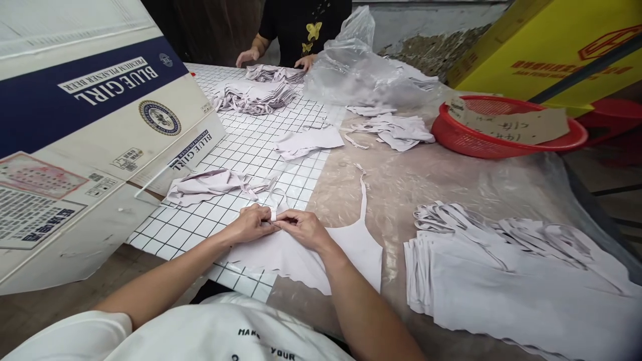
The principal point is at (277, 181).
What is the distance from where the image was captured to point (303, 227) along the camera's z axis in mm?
304

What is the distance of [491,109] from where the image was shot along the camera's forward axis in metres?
0.51

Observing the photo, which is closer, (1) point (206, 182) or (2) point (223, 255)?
(2) point (223, 255)

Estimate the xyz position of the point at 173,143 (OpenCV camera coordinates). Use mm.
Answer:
(-253, -122, 388)

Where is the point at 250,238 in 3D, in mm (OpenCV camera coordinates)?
(-50, 145, 302)

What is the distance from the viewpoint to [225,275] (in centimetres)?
31.5

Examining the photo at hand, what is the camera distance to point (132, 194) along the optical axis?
336 mm

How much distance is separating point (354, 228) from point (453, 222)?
176 millimetres

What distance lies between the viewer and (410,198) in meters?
0.41

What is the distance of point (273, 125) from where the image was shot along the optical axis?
608 mm

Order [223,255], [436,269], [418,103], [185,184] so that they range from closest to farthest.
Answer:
1. [436,269]
2. [223,255]
3. [185,184]
4. [418,103]

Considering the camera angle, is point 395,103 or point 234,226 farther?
point 395,103

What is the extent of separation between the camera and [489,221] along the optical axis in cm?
35.4

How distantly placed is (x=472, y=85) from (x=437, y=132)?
1.06m

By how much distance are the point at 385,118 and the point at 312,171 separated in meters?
0.40

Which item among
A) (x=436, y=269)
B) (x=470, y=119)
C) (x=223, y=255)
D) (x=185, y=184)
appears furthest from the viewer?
(x=470, y=119)

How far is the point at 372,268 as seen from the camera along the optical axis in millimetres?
303

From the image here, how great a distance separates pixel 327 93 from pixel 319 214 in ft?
2.02

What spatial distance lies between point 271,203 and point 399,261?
30.6 centimetres

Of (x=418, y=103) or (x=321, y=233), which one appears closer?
(x=321, y=233)

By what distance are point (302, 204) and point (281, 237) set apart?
11.2 cm

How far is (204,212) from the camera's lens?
1.312 feet

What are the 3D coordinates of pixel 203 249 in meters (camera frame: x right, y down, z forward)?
(-0.126, 0.154, 0.272)
